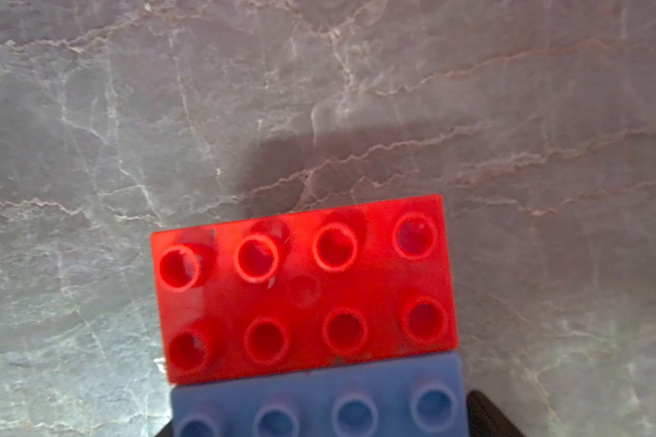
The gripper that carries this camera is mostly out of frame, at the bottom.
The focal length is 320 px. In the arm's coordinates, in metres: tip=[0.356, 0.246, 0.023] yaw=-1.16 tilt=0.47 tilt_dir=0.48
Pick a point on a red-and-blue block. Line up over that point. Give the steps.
Red-and-blue block: pixel (303, 288)
Going straight down, the gripper lands at: (340, 413)
Gap right in the picture ≈ -0.007 m
Gap up in the picture ≈ 0.039 m
Picture right, in the arm's axes = (cos(yaw), sin(yaw)) = (cos(-1.16), sin(-1.16)) = (0.399, -0.917)
Picture up, in the arm's axes = (-sin(yaw), cos(yaw)) = (0.917, 0.399)
Move = gap right × picture right + gap up × picture up = -0.007 × (0.399, -0.917) + 0.039 × (0.917, 0.399) = (0.033, 0.022) m
Goal = tip + move = (0.356, 0.246) + (0.033, 0.022) = (0.389, 0.268) m
Length of the move = √(0.033² + 0.022²) = 0.040 m
Lined up already (within 0.02 m)? 0.040 ≥ 0.02, so no
